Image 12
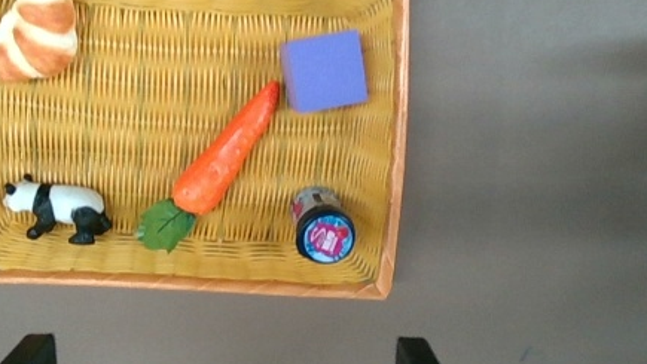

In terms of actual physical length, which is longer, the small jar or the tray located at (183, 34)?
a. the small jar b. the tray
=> b
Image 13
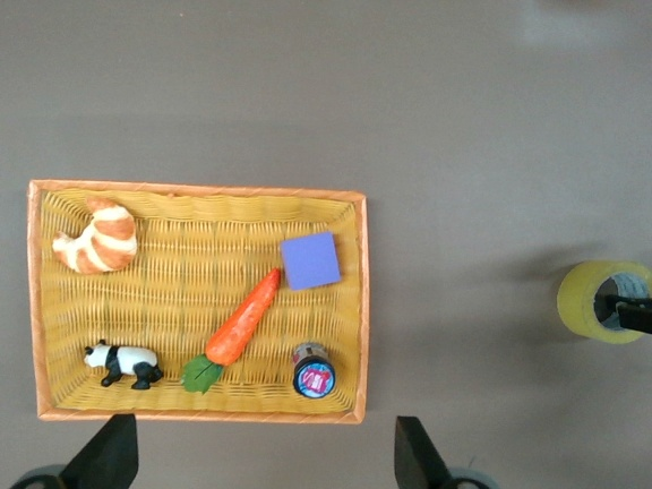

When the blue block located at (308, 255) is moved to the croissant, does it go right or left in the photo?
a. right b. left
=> b
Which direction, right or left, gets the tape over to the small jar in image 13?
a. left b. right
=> a
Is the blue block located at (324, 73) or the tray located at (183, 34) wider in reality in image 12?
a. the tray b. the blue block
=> a
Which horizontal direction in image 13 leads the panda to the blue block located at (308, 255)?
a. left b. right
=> b
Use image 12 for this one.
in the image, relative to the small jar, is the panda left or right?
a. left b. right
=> a
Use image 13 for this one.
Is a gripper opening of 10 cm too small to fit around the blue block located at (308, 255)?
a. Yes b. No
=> b
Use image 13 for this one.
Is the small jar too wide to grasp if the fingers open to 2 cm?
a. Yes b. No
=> a
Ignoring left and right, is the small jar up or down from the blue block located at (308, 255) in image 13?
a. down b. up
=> a
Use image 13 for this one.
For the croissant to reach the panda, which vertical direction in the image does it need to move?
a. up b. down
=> b
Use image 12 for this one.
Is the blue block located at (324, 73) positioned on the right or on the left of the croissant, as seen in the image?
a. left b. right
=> b
